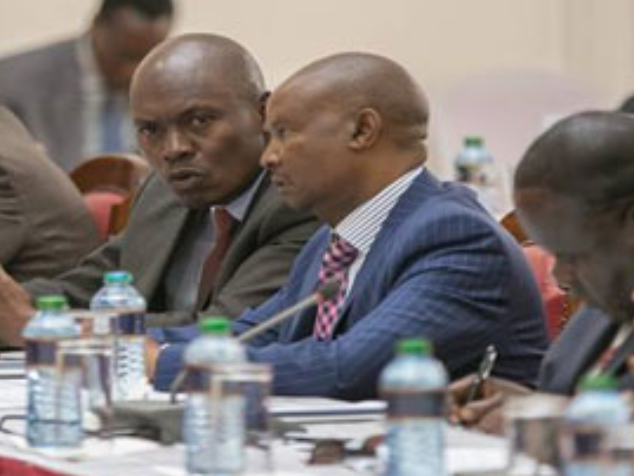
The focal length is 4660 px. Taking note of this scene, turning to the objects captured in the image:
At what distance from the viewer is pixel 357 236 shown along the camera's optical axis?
730 centimetres

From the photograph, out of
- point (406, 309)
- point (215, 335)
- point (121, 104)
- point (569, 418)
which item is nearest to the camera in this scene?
point (569, 418)

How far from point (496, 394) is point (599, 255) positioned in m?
0.52

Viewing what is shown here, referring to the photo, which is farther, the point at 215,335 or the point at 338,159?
the point at 338,159

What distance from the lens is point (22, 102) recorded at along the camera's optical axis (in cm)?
1540

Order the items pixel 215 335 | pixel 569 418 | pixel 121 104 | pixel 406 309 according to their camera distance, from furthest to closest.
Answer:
pixel 121 104, pixel 406 309, pixel 215 335, pixel 569 418

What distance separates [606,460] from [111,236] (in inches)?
207

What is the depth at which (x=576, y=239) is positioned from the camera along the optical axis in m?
5.95

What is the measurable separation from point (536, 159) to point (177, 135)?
2177 mm

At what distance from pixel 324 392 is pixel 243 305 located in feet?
3.87

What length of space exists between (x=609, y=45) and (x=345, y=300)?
9367mm

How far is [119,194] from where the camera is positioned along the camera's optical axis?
10.6 meters

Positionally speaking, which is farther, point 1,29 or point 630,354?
point 1,29

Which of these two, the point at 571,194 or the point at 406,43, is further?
the point at 406,43

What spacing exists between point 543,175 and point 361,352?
831mm

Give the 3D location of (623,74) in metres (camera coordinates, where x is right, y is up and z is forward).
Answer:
(1.08, 0.58, 16.38)

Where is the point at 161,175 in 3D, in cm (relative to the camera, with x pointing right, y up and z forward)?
(-28, 11, 840)

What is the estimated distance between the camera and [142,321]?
22.8 ft

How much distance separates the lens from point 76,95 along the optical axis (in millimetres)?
15477

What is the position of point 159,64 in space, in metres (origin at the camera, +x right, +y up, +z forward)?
(-0.28, 0.31, 8.25)

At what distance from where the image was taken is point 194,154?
8149mm

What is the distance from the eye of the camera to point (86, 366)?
20.2ft

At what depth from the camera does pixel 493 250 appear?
6935 millimetres
